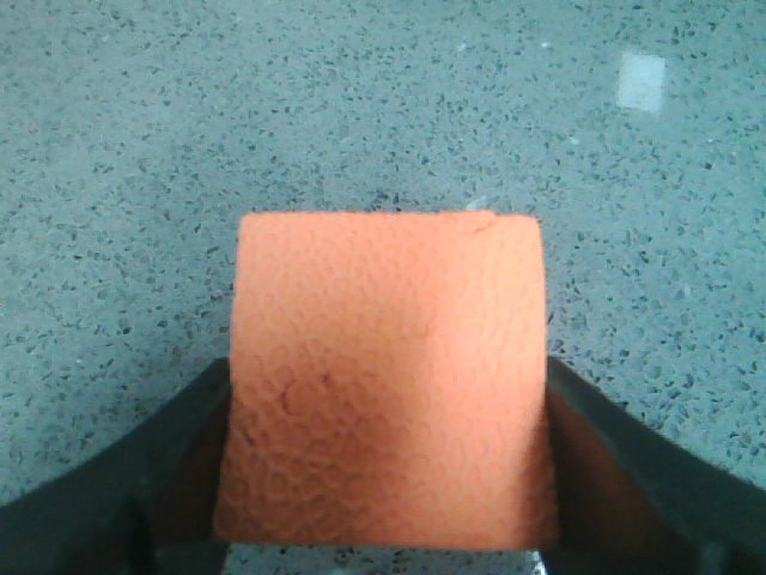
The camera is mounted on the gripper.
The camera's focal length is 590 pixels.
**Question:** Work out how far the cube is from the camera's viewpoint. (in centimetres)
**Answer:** approximately 10 centimetres

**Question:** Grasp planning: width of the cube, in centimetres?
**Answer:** approximately 5 centimetres

